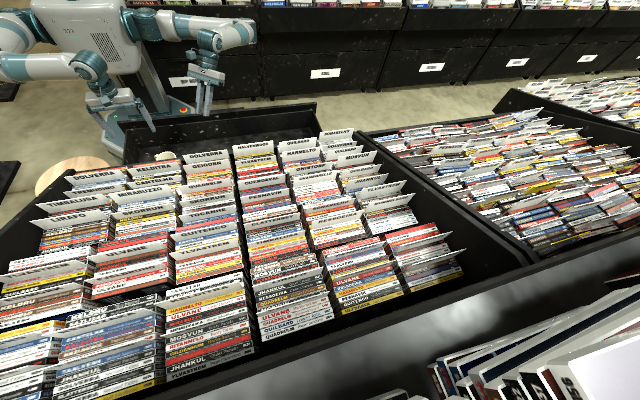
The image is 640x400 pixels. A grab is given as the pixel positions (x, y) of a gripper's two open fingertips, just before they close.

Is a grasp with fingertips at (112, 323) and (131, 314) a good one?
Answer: No

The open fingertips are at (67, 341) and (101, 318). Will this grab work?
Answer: No

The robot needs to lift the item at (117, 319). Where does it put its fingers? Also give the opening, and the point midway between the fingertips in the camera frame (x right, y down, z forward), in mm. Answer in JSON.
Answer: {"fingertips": [[94, 337], [96, 316]], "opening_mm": 34, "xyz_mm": [-381, 215, 426]}

